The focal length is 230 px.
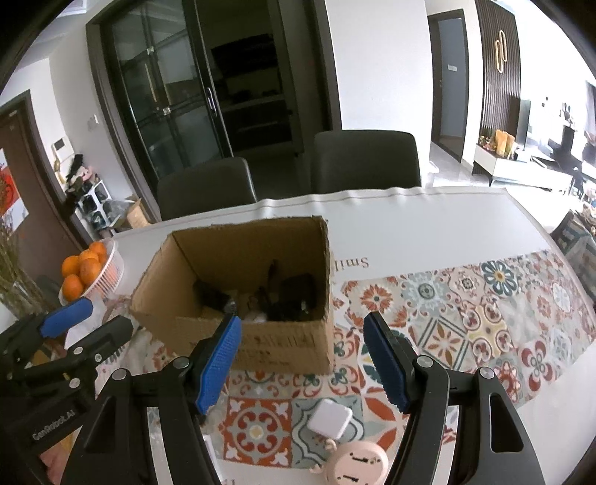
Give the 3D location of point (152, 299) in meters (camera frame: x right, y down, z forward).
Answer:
(-0.197, 0.055, 0.254)

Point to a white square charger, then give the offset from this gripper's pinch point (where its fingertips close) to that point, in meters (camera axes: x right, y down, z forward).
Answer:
(332,418), offset (0.034, 0.148, 0.085)

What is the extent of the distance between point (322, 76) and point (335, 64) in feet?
0.756

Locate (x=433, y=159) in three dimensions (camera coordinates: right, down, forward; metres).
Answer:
(1.649, -1.217, 2.346)

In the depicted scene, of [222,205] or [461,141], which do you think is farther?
[461,141]

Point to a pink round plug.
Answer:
[354,465]

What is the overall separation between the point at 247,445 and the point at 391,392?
264 mm

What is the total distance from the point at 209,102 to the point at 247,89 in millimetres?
283

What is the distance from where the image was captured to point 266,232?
0.971 feet

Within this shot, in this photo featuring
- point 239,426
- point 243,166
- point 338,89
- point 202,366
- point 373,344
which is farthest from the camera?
point 338,89

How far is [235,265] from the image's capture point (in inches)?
13.52

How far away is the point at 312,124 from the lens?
136.4 cm

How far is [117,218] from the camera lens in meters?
1.327

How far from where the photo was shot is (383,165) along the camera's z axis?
68.4cm

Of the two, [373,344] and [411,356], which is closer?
[411,356]

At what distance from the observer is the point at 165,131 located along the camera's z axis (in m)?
1.220

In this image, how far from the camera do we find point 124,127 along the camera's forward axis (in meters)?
1.088

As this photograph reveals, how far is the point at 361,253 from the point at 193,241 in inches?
11.67

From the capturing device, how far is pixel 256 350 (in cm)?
22.3
